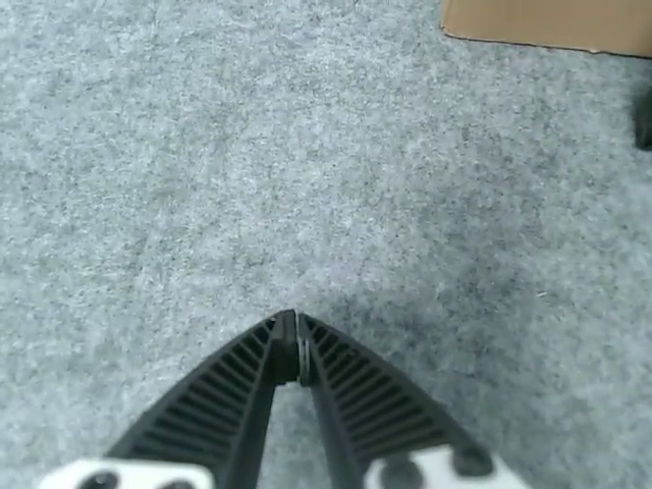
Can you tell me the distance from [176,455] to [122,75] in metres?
0.170

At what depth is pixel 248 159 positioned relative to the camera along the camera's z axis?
0.595ft

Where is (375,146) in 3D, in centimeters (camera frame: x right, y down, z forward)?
(2.0, -4.0, 18.5)

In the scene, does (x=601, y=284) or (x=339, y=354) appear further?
(x=601, y=284)

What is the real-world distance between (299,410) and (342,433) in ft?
0.236

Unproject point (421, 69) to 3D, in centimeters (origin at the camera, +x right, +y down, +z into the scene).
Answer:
(4.2, -7.5, 19.8)

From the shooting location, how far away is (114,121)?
18.7 cm

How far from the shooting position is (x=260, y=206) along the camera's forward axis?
6.89 inches

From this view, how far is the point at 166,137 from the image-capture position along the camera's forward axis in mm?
184

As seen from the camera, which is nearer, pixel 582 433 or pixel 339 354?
pixel 339 354

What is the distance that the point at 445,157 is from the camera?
0.183 meters

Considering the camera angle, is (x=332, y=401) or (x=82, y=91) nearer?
(x=332, y=401)

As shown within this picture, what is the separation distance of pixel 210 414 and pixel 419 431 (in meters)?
0.039

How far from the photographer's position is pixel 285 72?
196 mm

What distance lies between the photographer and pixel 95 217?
0.172 metres

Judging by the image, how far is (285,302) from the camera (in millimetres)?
163

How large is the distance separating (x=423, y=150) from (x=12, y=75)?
175 mm

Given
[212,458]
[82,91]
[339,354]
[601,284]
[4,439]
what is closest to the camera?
[212,458]

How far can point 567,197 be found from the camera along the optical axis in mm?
178

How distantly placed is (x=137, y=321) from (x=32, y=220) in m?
0.058

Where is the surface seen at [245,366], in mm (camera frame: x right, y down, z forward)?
(-18, 27, 104)

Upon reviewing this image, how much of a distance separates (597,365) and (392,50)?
0.485 feet

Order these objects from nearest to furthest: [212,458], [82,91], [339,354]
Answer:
[212,458], [339,354], [82,91]
